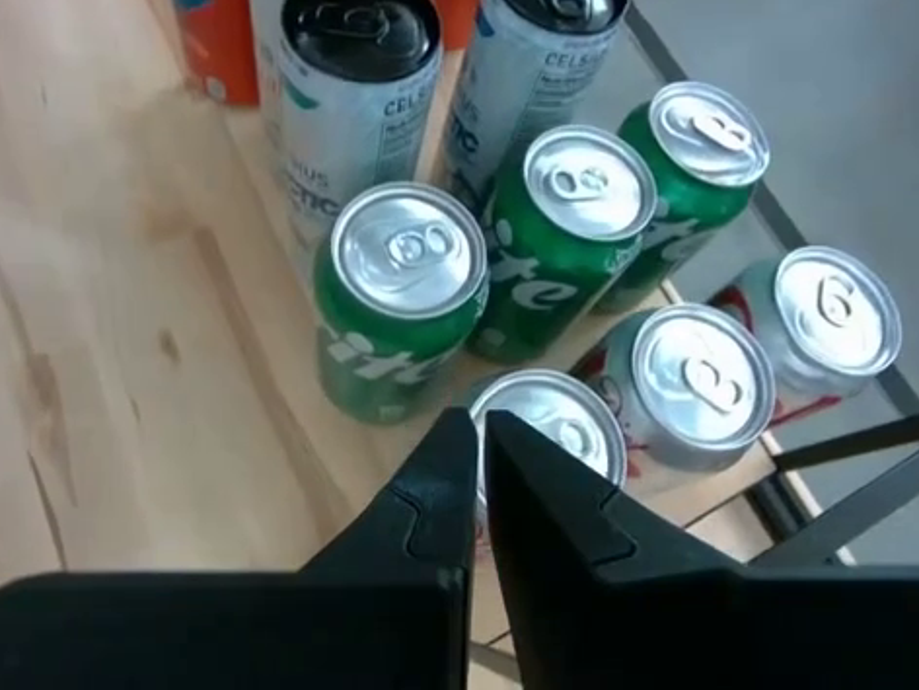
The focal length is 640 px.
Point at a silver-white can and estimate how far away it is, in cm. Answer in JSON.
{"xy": [810, 301], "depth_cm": 23.9}
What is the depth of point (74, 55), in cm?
42.9
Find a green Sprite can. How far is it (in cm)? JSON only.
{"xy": [400, 260], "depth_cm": 21.6}
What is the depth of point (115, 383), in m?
0.35
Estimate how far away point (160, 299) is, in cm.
37.1
